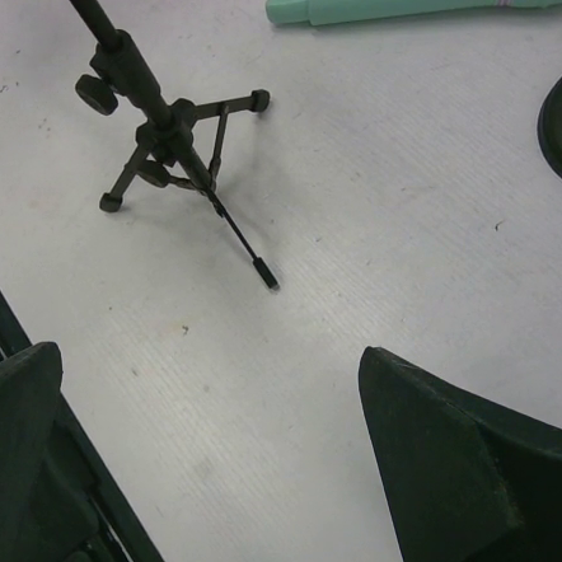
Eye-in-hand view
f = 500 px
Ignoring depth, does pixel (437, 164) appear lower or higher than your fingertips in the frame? higher
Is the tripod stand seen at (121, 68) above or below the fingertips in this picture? above
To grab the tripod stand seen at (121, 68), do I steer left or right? left
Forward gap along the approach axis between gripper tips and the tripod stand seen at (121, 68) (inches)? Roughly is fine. 6 inches
